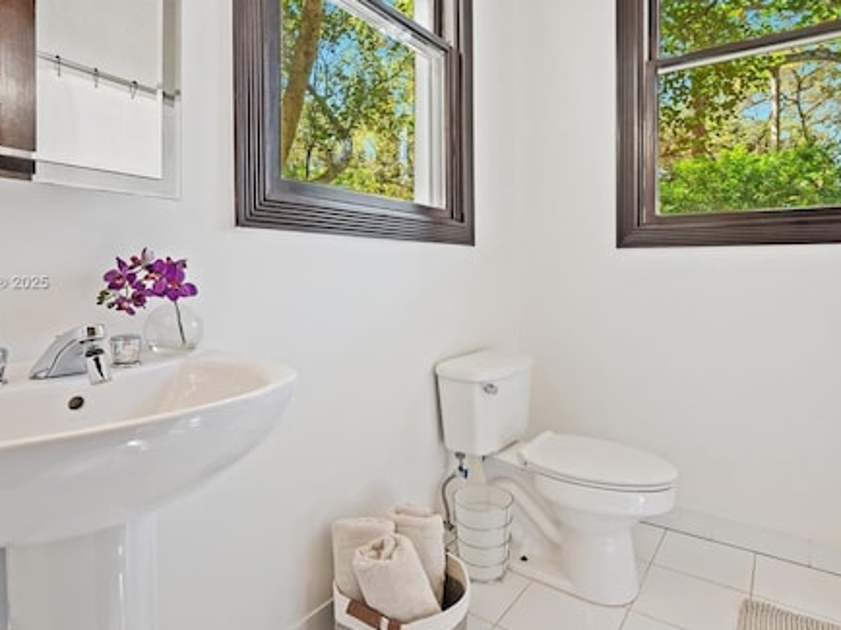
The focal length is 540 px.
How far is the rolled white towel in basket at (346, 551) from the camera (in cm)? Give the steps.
Opposite edges: (360, 516), (360, 600)
Physical size ≈ 20.4 cm
Size in the image = 600 − 516 = 84 px
Depth = focal length × physical size ÷ size in the image = 540 × 20.4 ÷ 84 = 131.1 cm
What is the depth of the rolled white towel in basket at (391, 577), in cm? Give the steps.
Opposite edges: (371, 541), (418, 620)
Physical size ≈ 20.3 cm
Size in the image = √((418 − 371)² + (620 − 541)²) = 92 px
Depth = focal length × physical size ÷ size in the image = 540 × 20.3 ÷ 92 = 119.2 cm
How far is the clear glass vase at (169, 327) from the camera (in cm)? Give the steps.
Opposite edges: (143, 328), (202, 328)
Physical size ≈ 10.7 cm
Size in the image = 202 − 143 = 59 px
Depth = focal length × physical size ÷ size in the image = 540 × 10.7 ÷ 59 = 97.9 cm
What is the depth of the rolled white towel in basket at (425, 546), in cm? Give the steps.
Opposite edges: (390, 514), (442, 603)
Physical size ≈ 26.0 cm
Size in the image = √((442 − 390)² + (603 − 514)²) = 103 px
Depth = focal length × physical size ÷ size in the image = 540 × 26.0 ÷ 103 = 136.3 cm
